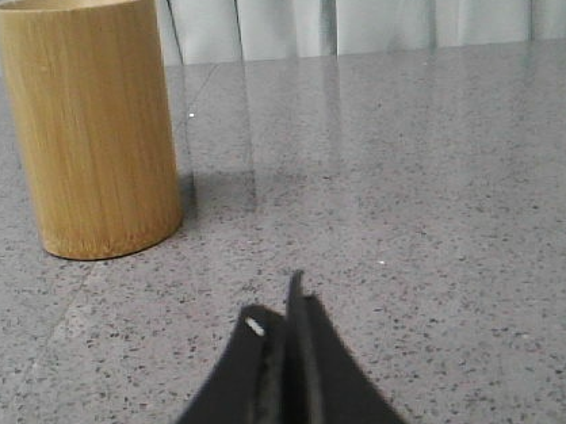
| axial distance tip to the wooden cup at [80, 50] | 8 inches |
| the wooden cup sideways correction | left 4 inches |
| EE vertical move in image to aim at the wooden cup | up |
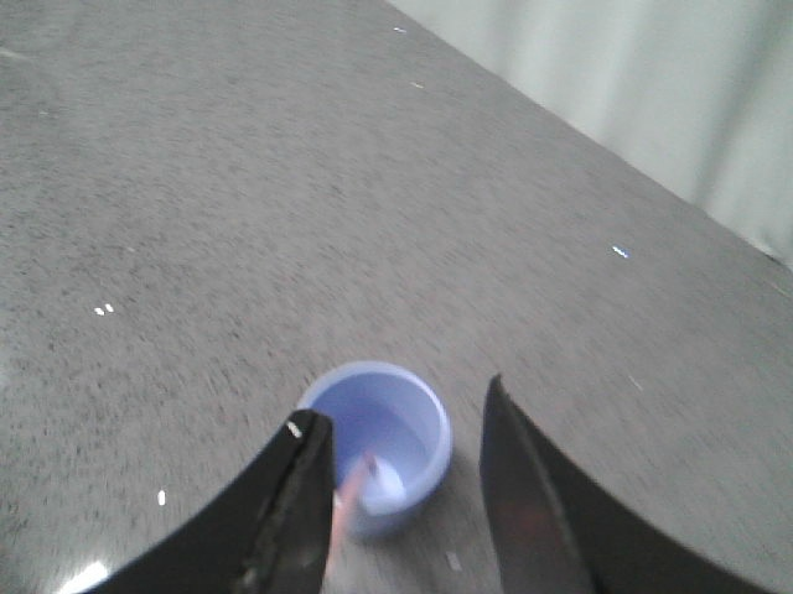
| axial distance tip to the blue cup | 8 inches |
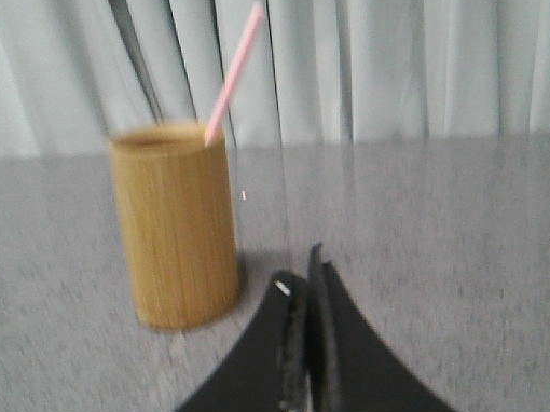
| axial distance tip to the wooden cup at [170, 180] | 9 inches |
